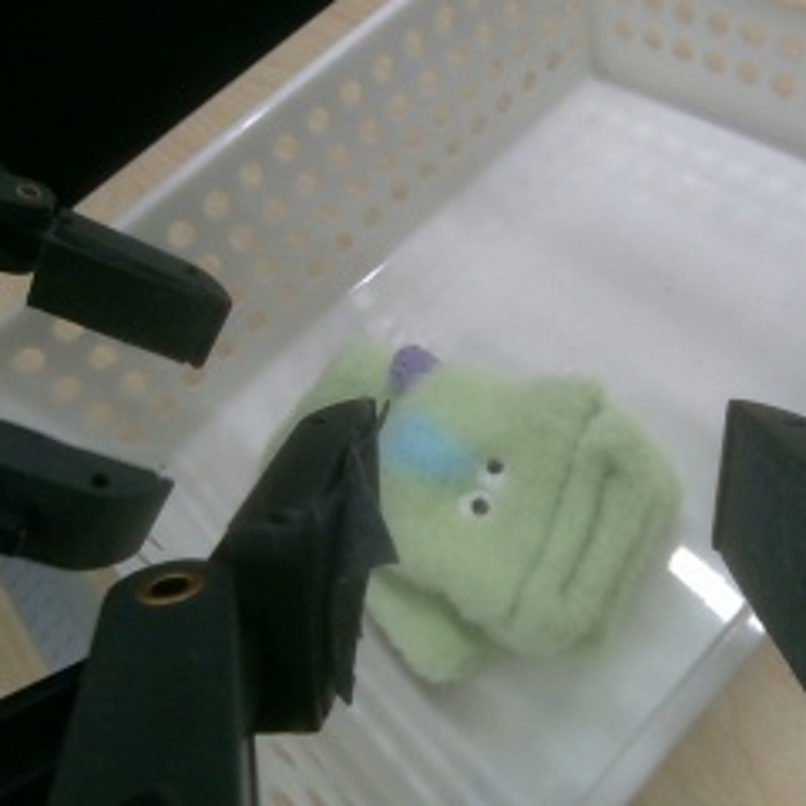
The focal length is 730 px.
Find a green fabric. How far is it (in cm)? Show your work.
Pixel: (528, 491)
Endpoints: (465, 370), (557, 650)
Size in the image = sqrt((557 - 465)^2 + (650 - 370)^2) = 295 px
Physical size: about 7.9 cm
Distance = focal length * physical size / size in the image = 730 * 7.9 / 295 = 19.5 cm
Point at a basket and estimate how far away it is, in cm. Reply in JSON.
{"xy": [703, 199], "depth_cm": 27.4}
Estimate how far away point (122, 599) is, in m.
0.064
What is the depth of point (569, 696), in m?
0.204
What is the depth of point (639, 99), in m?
0.307
